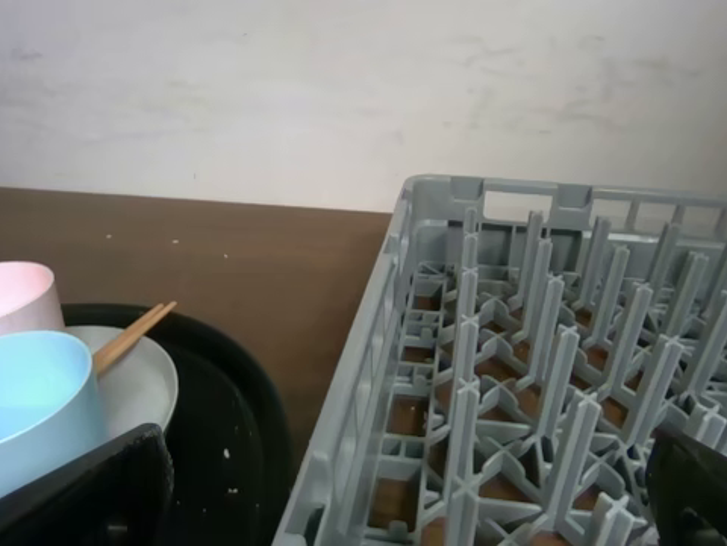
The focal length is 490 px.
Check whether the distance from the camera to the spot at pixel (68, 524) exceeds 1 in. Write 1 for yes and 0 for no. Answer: 1
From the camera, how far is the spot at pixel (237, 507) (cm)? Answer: The spot at pixel (237, 507) sits about 27.2 cm away.
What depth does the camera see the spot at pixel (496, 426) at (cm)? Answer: I'd estimate 29.5 cm.
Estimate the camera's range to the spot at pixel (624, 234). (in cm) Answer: Roughly 43.6 cm from the viewpoint.
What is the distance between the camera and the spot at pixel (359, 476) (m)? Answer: The camera is 0.235 m from the spot at pixel (359, 476).
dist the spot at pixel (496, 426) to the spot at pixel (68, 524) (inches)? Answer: It comes to 10.3 in.
